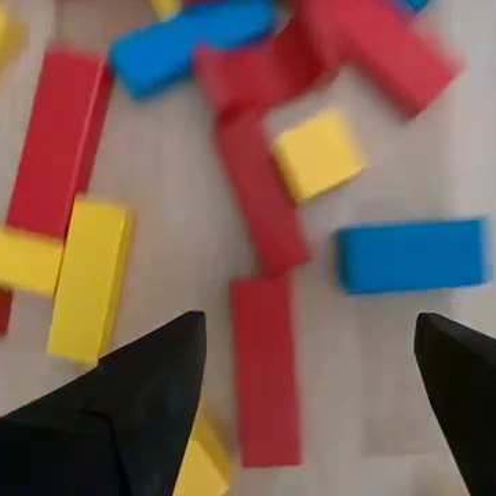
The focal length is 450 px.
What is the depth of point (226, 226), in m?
0.220
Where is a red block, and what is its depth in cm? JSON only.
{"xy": [259, 295], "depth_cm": 20.9}
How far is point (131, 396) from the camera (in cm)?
6.3
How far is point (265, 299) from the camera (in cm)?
20.9
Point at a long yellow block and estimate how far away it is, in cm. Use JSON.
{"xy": [99, 229], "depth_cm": 20.8}
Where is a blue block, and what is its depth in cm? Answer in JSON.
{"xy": [412, 255], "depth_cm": 19.2}
